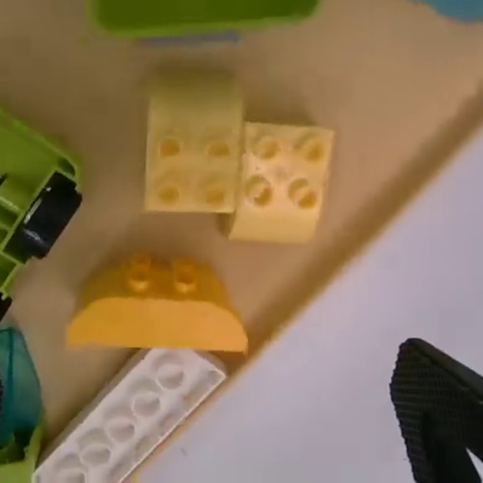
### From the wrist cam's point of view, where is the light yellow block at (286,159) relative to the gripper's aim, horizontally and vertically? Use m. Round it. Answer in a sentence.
You'd go 0.03 metres to the right and 0.01 metres up.

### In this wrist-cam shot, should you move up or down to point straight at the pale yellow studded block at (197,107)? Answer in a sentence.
Shift up.

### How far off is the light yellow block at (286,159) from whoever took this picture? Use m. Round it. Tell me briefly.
Maybe 0.18 metres.

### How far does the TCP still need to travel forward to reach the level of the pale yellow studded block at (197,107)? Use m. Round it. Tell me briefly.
Around 0.10 metres forward.

